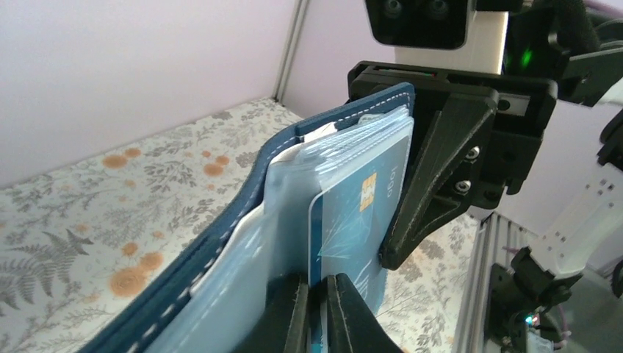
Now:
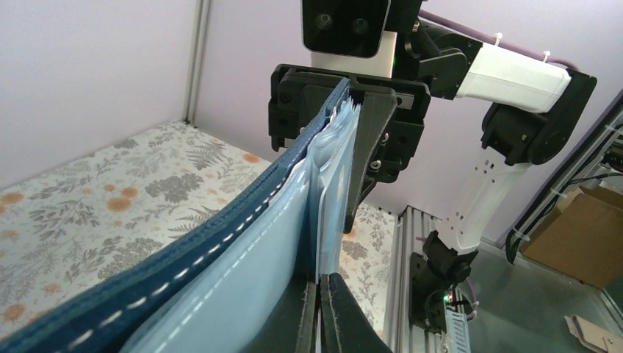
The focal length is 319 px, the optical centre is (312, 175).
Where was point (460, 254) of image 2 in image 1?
[557, 278]
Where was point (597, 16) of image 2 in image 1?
out of view
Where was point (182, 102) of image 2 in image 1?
[274, 81]
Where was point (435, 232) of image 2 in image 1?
[527, 249]
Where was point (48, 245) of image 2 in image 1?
[156, 197]
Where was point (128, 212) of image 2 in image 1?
[220, 178]
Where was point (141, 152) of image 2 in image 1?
[234, 124]
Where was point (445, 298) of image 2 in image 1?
[527, 320]
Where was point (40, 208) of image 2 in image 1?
[152, 164]
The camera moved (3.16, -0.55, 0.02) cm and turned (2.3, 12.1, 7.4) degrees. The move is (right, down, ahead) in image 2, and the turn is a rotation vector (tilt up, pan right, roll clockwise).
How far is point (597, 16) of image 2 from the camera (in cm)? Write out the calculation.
Match in image 1: out of view, so can't triangulate
Estimated depth: about 63.8 cm
